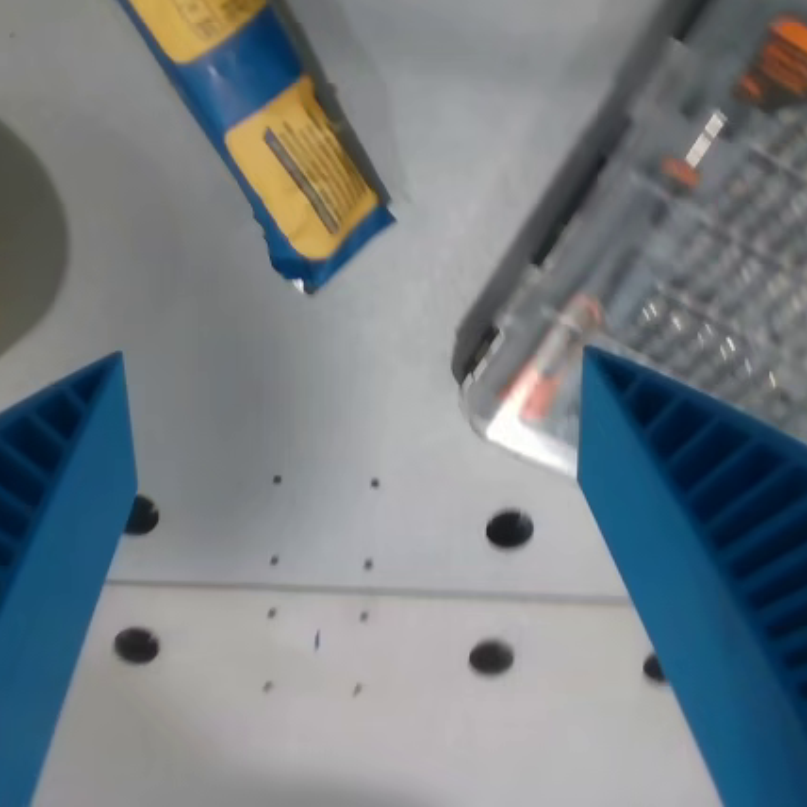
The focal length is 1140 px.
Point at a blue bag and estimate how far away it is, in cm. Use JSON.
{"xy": [234, 72], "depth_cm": 32.7}
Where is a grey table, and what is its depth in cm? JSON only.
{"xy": [319, 525], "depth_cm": 42.8}
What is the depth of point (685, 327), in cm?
37.4
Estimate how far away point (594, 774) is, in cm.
48.3
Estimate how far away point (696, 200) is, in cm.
35.7
